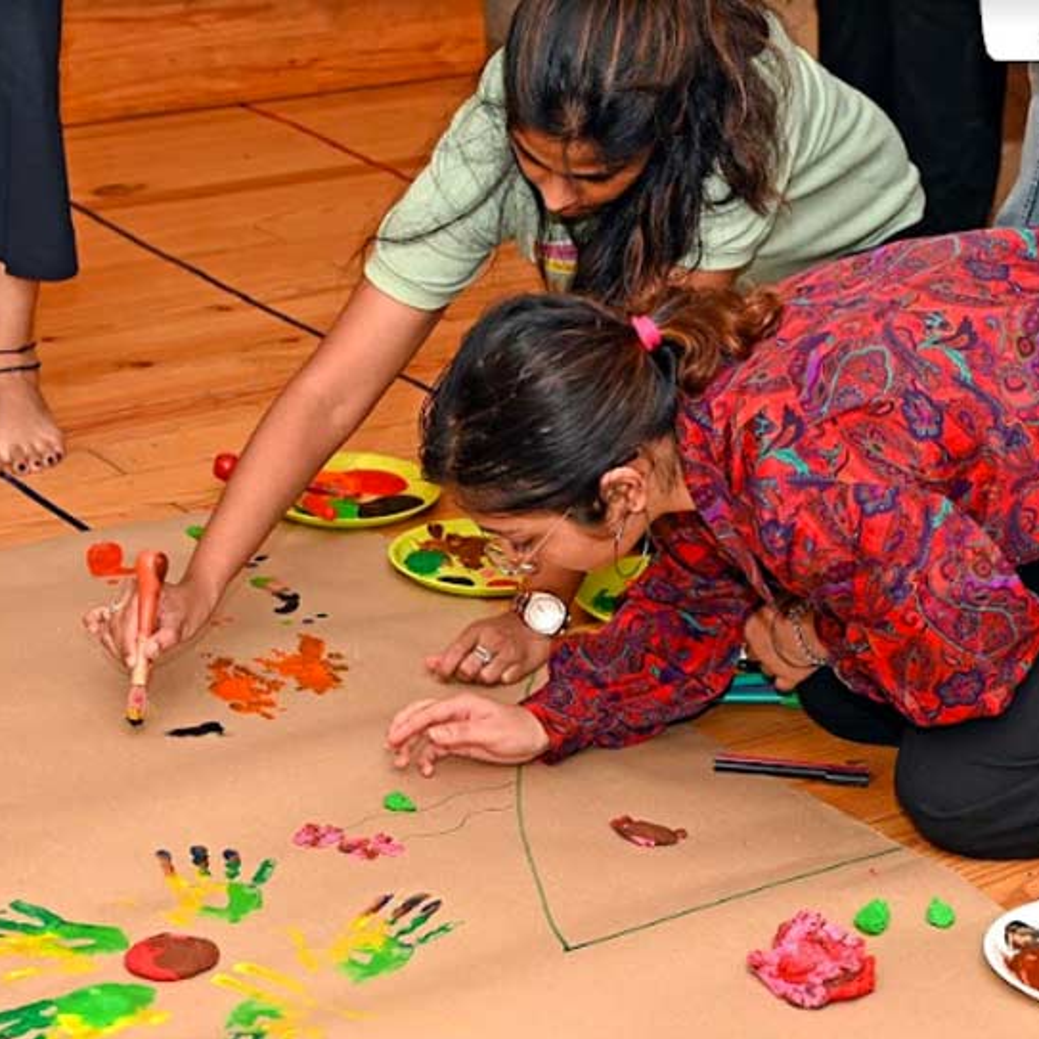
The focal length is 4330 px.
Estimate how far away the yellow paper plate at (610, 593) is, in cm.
386.0
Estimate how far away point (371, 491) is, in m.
4.056
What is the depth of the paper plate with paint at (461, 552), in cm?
389.9
